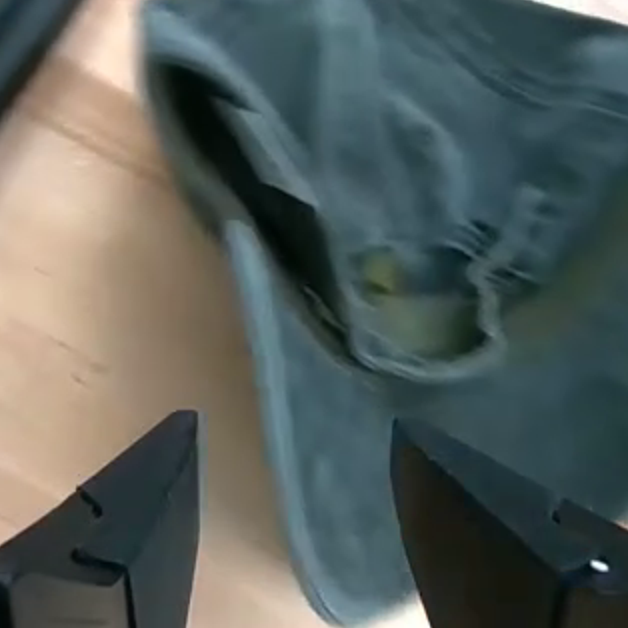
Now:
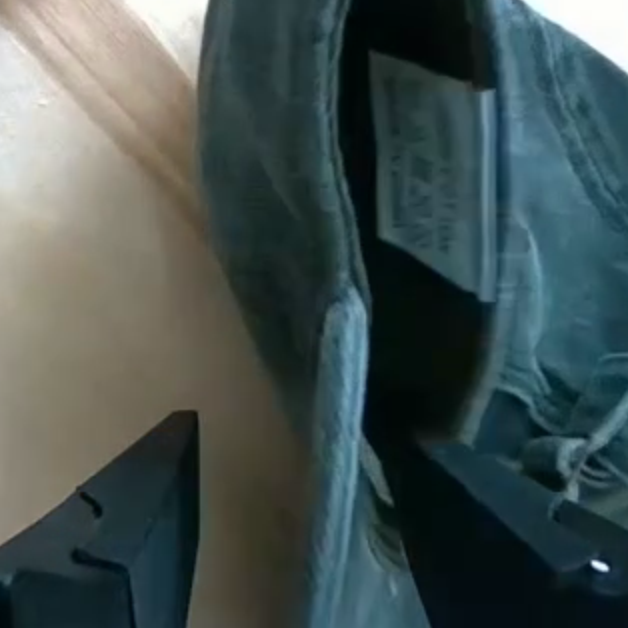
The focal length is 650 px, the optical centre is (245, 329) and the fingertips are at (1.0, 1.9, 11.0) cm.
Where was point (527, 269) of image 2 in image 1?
[434, 155]
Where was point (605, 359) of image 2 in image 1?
[512, 191]
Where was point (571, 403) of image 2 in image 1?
[492, 238]
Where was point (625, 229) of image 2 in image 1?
[518, 97]
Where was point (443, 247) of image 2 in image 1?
[282, 178]
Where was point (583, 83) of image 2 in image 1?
[449, 7]
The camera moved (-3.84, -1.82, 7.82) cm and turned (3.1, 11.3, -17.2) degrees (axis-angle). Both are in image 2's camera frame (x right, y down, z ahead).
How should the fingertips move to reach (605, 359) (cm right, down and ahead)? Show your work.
Match in image 1: (512, 191)
Lens distortion: small
Corrected for the turn = (512, 191) rotated by (-3.1, -11.3, 17.2) degrees = (393, 295)
Parallax in x = 393 - 605 = -212 px
Pixels from centre = 393 - 245 = 148 px
Depth = (focal length * move right - pixels from centre * move ahead) / parallax = (650 * (-3.84) - 148 * 7.82) / (-212) = (-2496 - 1157.36) / (-212) = -3653.36 / (-212) = 17.2 cm
Right of the camera = (x - centre x) * depth / focal length = (605 - 245) * 17.2 / 650 = 9.5 cm
Down from the camera = (y - centre y) * depth / focal length = (359 - 329) * 17.2 / 650 = 0.8 cm
From the fingertips = (right, down, depth) - fingertips = (9.5, 0.8, 17.2) - (1.0, 1.9, 11.0) = (8.5, -1.1, 6.2) cm
Would the fingertips close on that exact spot? no
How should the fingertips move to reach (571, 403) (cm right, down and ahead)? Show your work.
Match in image 1: (492, 238)
Lens distortion: small
Corrected for the turn = (492, 238) rotated by (-3.1, -11.3, 17.2) degrees = (365, 331)
Parallax in x = 365 - 571 = -206 px
Pixels from centre = 365 - 245 = 120 px
Depth = (focal length * move right - pixels from centre * move ahead) / parallax = (650 * (-3.84) - 120 * 7.82) / (-206) = (-2496 - 938.4) / (-206) = -3434.4 / (-206) = 16.7 cm
Right of the camera = (x - centre x) * depth / focal length = (571 - 245) * 16.7 / 650 = 8.4 cm
Down from the camera = (y - centre y) * depth / focal length = (403 - 329) * 16.7 / 650 = 1.9 cm
From the fingertips = (right, down, depth) - fingertips = (8.4, 1.9, 16.7) - (1.0, 1.9, 11.0) = (7.4, 0.0, 5.7) cm
Would the fingertips close on that exact spot? no
